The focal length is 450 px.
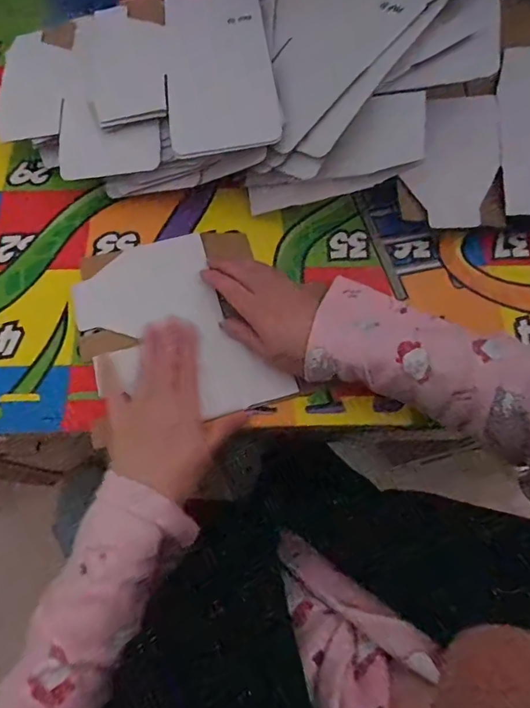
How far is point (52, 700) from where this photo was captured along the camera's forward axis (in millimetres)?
309

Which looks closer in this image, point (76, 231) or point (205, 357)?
point (205, 357)

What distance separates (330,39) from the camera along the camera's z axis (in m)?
0.450

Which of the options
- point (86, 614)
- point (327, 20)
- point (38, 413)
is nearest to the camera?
point (86, 614)

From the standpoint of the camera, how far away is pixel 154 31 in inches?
18.89

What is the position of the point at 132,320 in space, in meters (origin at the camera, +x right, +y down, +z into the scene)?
(-0.135, -0.035, 0.446)

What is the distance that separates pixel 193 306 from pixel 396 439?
0.731 ft

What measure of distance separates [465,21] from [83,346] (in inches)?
18.96

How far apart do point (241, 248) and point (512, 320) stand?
0.928ft

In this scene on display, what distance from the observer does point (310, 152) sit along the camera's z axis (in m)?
0.425

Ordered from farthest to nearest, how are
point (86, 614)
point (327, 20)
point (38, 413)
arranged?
1. point (327, 20)
2. point (38, 413)
3. point (86, 614)

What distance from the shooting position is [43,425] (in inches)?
16.24

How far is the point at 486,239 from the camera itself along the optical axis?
0.496 meters

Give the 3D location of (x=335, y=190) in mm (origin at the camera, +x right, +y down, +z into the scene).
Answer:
(70, -165, 446)

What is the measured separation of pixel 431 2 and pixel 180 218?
1.037ft

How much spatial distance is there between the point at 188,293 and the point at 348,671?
1.054 feet

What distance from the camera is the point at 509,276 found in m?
0.489

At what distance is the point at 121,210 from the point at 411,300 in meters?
0.330

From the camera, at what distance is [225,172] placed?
1.511 ft

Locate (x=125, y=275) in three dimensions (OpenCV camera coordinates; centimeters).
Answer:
(-14.7, -8.4, 46.0)

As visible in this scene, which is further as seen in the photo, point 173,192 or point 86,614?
point 173,192

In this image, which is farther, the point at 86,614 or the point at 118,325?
the point at 118,325

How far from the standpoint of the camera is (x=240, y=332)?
441 millimetres
